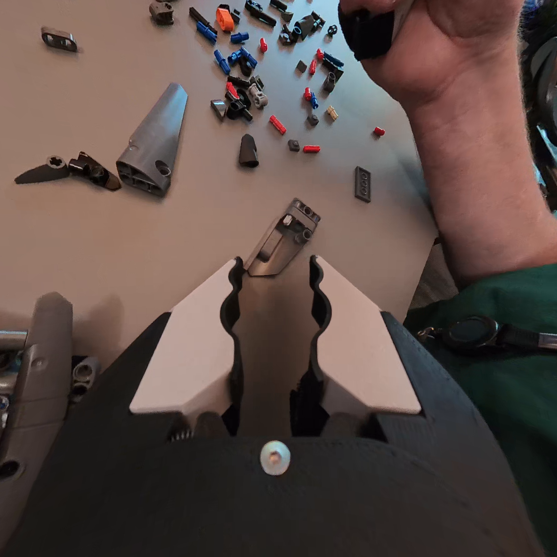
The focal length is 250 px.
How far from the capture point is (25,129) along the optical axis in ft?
0.422

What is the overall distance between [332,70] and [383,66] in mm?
77

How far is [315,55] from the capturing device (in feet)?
0.819

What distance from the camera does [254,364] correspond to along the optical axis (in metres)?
0.146

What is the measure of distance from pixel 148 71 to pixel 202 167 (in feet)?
0.236

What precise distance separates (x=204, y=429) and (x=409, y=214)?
26.2 cm

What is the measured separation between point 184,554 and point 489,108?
0.287 m

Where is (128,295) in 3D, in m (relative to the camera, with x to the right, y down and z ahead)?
(-0.078, 0.009, 0.128)

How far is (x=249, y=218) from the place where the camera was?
17.1cm

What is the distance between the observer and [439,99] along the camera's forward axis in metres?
0.197

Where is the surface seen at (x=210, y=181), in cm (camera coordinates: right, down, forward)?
(-4.5, -6.3, 16.5)

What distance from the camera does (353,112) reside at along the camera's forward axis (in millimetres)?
252

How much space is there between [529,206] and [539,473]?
20.2cm

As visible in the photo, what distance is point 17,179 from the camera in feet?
0.390

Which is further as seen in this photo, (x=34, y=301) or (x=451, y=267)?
(x=451, y=267)

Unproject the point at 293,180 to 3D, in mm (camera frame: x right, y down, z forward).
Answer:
(12, -76, 197)

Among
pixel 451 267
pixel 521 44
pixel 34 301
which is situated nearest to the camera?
pixel 34 301

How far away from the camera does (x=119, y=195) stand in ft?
0.457

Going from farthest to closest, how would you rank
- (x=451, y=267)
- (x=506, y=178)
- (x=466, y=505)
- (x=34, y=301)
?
(x=451, y=267)
(x=506, y=178)
(x=34, y=301)
(x=466, y=505)

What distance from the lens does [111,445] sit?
53 millimetres

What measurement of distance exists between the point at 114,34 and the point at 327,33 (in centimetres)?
21.2

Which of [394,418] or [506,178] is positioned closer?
[394,418]
